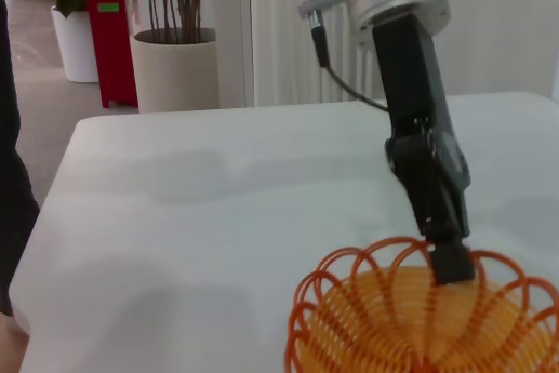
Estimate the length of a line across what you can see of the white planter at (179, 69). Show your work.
Actual size ≈ 29.8 cm
Edge pixels: (136, 72), (217, 67)
Size in the image = √((217 - 136)² + (72 - 67)²) = 81 px
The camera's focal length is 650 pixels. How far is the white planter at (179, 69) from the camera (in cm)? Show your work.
Distance = focal length × actual size / size in the image = 650 × 29.8 / 81 = 239.1 cm
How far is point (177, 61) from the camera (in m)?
2.399
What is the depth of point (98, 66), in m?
2.899
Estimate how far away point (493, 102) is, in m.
0.875
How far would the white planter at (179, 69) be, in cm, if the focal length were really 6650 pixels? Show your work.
Distance = focal length × actual size / size in the image = 6650 × 29.8 / 81 = 2446.5 cm
